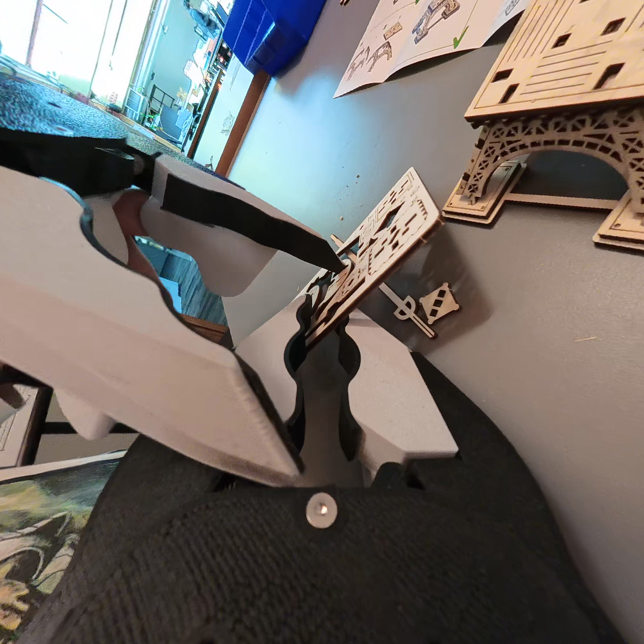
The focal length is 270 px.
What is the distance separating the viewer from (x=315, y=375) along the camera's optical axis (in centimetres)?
17.4

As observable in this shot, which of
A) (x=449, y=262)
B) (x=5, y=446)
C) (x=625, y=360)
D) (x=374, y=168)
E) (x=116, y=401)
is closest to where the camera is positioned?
(x=116, y=401)

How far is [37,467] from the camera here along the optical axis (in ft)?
0.731

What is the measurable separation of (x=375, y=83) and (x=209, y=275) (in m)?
0.213

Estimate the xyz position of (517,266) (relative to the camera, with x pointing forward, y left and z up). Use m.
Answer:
(0.101, -0.073, 0.021)

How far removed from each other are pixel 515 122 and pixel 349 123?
196mm

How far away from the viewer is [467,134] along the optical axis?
0.444ft

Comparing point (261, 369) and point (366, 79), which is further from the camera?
point (366, 79)

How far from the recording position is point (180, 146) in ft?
14.734

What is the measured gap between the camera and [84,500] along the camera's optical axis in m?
0.202

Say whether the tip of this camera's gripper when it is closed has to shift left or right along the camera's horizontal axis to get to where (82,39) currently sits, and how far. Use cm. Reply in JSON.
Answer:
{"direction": "left", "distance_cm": 353.6}

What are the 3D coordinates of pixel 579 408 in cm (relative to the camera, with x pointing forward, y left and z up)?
(7.8, -7.4, -2.5)

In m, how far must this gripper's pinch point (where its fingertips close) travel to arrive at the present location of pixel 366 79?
0.210

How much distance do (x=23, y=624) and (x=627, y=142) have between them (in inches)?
12.28

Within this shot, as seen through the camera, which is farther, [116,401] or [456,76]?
[456,76]

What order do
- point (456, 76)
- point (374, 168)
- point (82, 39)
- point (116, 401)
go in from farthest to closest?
point (82, 39) > point (374, 168) > point (456, 76) > point (116, 401)

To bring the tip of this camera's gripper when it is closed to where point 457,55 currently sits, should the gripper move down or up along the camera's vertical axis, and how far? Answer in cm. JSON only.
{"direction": "up", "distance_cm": 14.0}

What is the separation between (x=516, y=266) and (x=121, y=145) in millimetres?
158

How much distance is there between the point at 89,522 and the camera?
51 millimetres

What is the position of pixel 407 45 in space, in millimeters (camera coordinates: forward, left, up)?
(193, -61, 197)

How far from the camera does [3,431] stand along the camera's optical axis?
0.376 metres

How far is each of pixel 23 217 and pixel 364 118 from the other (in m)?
0.237

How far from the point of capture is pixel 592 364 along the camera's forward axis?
0.257 ft

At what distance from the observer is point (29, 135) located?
7.5 centimetres

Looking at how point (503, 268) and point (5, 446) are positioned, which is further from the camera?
point (5, 446)

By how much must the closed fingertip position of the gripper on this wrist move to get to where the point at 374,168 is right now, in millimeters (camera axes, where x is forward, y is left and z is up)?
(36, -36, 93)
